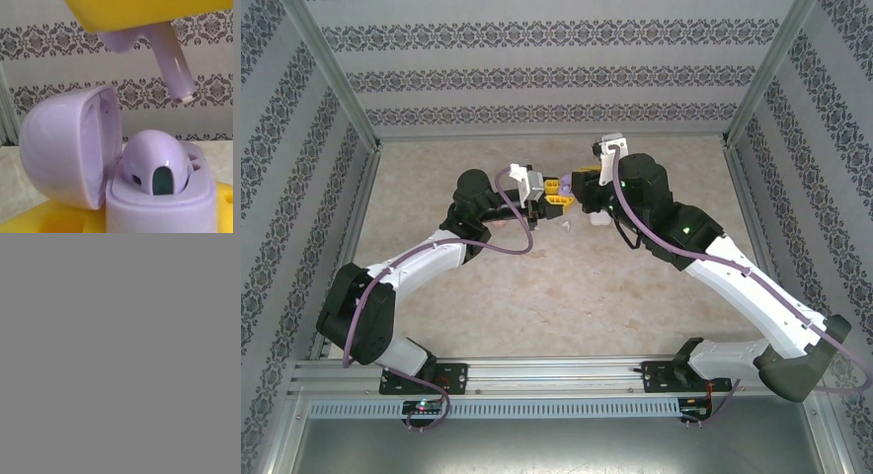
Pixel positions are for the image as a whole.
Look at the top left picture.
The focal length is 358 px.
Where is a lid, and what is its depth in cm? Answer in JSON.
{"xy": [63, 144], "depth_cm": 6.1}
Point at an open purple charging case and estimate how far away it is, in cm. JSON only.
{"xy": [162, 218], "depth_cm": 5.5}
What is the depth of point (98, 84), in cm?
74.5
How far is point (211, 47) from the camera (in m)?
0.675
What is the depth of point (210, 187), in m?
0.062
